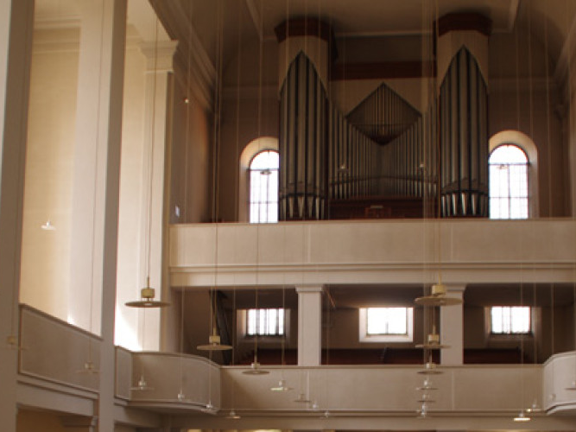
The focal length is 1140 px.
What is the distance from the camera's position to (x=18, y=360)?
1533 cm

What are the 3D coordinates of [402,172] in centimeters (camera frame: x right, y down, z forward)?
(256, -97, 2543)

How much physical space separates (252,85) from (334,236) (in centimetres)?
600

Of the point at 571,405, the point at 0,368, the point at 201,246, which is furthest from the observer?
the point at 201,246

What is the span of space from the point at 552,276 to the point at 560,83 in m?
5.92

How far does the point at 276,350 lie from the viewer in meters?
28.0

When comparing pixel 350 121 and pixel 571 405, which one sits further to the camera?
pixel 350 121

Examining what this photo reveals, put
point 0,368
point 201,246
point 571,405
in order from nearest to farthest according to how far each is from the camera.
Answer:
1. point 0,368
2. point 571,405
3. point 201,246

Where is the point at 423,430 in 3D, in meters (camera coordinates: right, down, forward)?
(2.82, 4.47, 23.75)

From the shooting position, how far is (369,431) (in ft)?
77.5

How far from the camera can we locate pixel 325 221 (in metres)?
23.6

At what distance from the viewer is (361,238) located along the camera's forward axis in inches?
924

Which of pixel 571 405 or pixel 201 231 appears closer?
pixel 571 405

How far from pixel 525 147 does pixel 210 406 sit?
10556mm

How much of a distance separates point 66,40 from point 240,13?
446 centimetres

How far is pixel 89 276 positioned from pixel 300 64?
29.6 feet

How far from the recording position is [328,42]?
26843 millimetres

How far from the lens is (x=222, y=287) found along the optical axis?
23823 millimetres

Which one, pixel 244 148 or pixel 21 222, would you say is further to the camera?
pixel 244 148

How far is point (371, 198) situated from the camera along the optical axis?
2547 centimetres

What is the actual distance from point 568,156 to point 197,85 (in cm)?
865

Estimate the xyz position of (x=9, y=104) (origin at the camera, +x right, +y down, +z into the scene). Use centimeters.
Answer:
(-366, -147, 1520)

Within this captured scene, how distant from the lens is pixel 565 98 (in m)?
26.5
